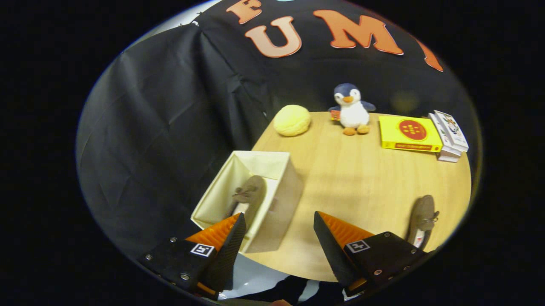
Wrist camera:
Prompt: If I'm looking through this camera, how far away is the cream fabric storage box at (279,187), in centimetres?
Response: about 28.7 centimetres

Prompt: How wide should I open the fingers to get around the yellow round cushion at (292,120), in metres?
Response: about 0.168 metres

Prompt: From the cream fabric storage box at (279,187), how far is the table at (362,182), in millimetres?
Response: about 256 millimetres

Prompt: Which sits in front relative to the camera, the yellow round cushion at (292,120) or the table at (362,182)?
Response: the table

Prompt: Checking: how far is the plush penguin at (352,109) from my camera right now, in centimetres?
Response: about 43.5 centimetres

